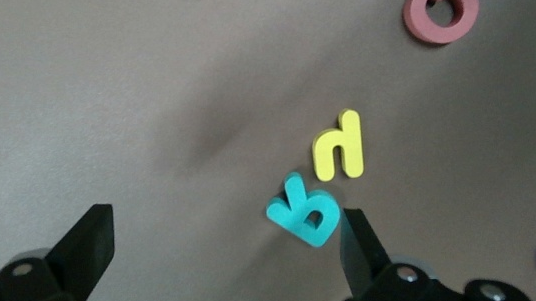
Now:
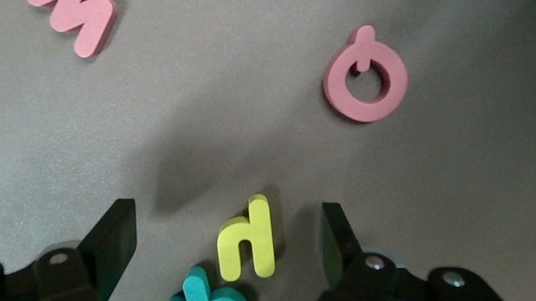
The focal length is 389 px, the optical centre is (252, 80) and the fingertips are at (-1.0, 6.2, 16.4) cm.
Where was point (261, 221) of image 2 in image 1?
[352, 130]
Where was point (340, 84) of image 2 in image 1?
[420, 12]
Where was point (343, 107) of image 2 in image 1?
[422, 32]
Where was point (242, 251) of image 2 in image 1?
[335, 155]
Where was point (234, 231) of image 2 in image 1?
[328, 138]
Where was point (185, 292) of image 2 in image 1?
[287, 191]
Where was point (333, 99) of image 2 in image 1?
[414, 25]
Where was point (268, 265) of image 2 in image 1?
[358, 167]
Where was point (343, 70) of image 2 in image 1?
out of view
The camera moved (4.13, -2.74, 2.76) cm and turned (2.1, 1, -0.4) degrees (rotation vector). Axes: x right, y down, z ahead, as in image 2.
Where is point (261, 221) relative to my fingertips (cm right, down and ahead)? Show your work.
In image 1: (352, 130)
Lens distortion: small
Without the rotation = (352, 130) rotated by (-2.1, -1, 0.4) degrees = (345, 145)
Disparity in x = 345 − 261 = 84 px
Pixels from centre = 345 − 252 = 93 px
Depth = (focal length × move right − pixels from centre × move ahead) / disparity = (389 × 4.13 − 93 × 2.76) / 84 = (1606.57 − 256.68) / 84 = 1349.89 / 84 = 16.1 cm
Right of the camera = (x − centre x) × depth / focal length = (261 − 252) × 16.1 / 389 = 0.4 cm
Down from the camera = (y − centre y) × depth / focal length = (221 − 80) × 16.1 / 389 = 5.8 cm
Offset = (right, down, depth) − fingertips = (0.4, 5.8, 16.1) − (-1.0, 6.2, 16.4) = (1.4, -0.4, -0.3) cm
Is that point where the fingertips would close? yes
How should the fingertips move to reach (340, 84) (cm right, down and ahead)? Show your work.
In image 1: (420, 12)
Lens distortion: small
Without the rotation = (420, 12) rotated by (-2.1, -1, 0.4) degrees = (412, 28)
Disparity in x = 412 − 340 = 72 px
Pixels from centre = 412 − 252 = 160 px
Depth = (focal length × move right − pixels from centre × move ahead) / disparity = (389 × 4.13 − 160 × 2.76) / 72 = (1606.57 − 441.6) / 72 = 1164.97 / 72 = 16.2 cm
Right of the camera = (x − centre x) × depth / focal length = (340 − 252) × 16.2 / 389 = 3.7 cm
Down from the camera = (y − centre y) × depth / focal length = (84 − 80) × 16.2 / 389 = 0.2 cm
Offset = (right, down, depth) − fingertips = (3.7, 0.2, 16.2) − (-1.0, 6.2, 16.4) = (4.7, -6.0, -0.2) cm
Is that point where the fingertips would close? no
